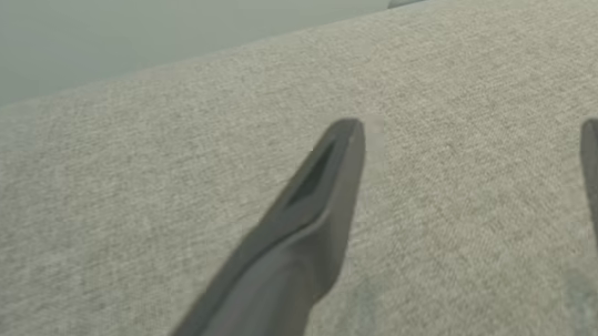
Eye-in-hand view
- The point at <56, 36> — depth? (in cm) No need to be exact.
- approximately 54cm
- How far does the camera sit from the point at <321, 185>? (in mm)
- approximately 89mm
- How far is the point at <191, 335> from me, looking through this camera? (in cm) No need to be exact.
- approximately 7cm
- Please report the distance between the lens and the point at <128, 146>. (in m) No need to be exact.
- approximately 0.20m
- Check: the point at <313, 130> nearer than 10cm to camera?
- no
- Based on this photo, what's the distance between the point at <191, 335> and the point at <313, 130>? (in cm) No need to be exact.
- approximately 12cm
